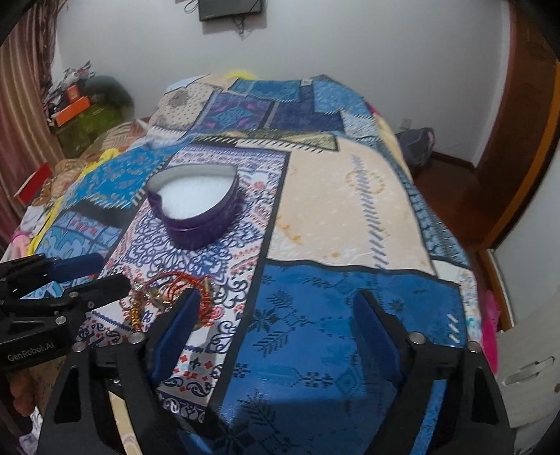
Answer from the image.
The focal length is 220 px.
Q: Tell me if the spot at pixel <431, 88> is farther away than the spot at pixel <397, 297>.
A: yes
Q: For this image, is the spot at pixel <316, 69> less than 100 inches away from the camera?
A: yes
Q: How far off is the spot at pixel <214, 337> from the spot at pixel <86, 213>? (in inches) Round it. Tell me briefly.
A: Looks like 10 inches.
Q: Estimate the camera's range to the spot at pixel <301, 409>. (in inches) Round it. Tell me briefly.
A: The spot at pixel <301, 409> sits about 3 inches away.
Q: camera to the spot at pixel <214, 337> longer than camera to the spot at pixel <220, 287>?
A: no
